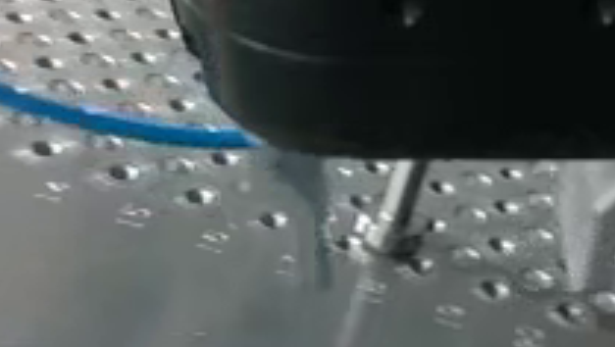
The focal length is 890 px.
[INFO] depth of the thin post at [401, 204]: 224 millimeters.
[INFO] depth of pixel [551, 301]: 223 millimeters.
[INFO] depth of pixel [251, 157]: 250 millimeters.
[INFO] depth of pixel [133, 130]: 244 millimeters.
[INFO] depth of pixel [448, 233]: 238 millimeters.
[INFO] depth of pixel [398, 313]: 208 millimeters.
